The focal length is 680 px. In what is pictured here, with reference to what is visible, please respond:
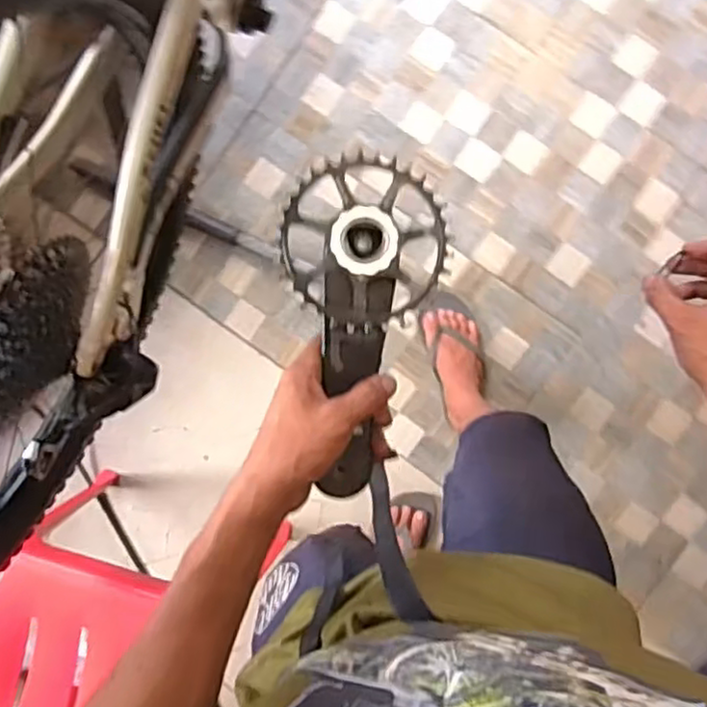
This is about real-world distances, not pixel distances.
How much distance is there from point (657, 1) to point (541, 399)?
79.3 cm

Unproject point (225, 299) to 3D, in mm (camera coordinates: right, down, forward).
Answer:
(-260, -117, 1399)

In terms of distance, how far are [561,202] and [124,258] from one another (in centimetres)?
98.0

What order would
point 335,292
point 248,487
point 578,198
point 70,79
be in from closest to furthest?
point 248,487
point 335,292
point 70,79
point 578,198

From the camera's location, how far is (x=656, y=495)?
4.386 ft

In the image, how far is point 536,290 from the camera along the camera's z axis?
1.345 metres

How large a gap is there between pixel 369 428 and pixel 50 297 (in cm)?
28.9

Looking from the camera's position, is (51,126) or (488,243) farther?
(488,243)

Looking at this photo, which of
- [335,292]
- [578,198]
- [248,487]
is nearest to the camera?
[248,487]

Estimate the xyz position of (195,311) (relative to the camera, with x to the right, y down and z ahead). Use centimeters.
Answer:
(-32.7, -9.2, 141.8)

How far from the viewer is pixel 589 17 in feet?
4.191

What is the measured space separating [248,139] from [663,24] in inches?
32.95

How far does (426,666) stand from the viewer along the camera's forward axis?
0.383m

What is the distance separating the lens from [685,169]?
1.313 m

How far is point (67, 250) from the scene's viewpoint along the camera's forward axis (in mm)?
607

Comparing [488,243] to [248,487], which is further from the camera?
[488,243]

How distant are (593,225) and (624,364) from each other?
0.908 feet

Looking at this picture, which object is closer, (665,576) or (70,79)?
(70,79)

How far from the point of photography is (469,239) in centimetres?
133.9

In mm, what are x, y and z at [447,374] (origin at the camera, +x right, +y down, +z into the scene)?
(177, 34, 1289)

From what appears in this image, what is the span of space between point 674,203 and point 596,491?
1.886 feet

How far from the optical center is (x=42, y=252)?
1.860ft

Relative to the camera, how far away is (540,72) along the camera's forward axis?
130.4 cm
